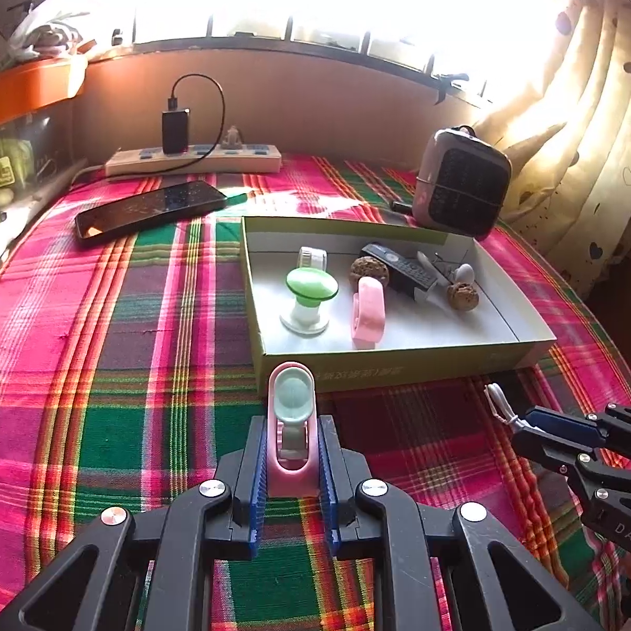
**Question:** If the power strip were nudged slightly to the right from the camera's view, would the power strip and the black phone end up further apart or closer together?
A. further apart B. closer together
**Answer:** A.

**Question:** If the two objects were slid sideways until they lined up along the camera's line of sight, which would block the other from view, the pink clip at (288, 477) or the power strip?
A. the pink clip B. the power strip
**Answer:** A.

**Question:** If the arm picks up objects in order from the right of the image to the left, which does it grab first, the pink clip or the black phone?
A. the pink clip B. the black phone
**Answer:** A.

